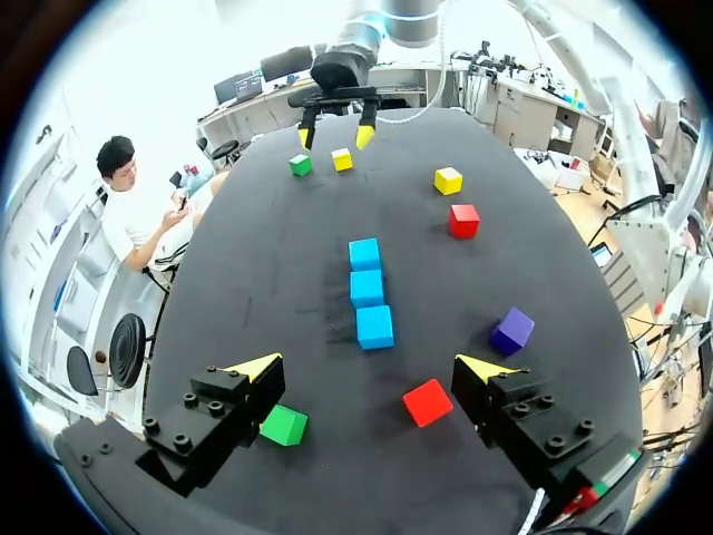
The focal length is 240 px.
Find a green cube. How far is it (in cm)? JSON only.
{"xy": [283, 426], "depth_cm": 15.3}
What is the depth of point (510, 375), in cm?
7.0
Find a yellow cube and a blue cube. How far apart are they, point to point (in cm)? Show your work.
Yellow cube: pixel (449, 181), depth ≈ 30.7 cm
Blue cube: pixel (374, 331), depth ≈ 19.4 cm
Gap across the image ≈ 21.4 cm
Depth gap = 30.7 - 19.4 = 11.3 cm
Distance = sqrt(gap across the image^2 + depth gap^2) = sqrt(21.4^2 + 11.3^2) = 24.2 cm
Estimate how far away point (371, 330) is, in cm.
19.6
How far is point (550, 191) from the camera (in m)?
1.451
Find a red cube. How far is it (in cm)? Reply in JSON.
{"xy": [427, 401], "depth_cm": 15.5}
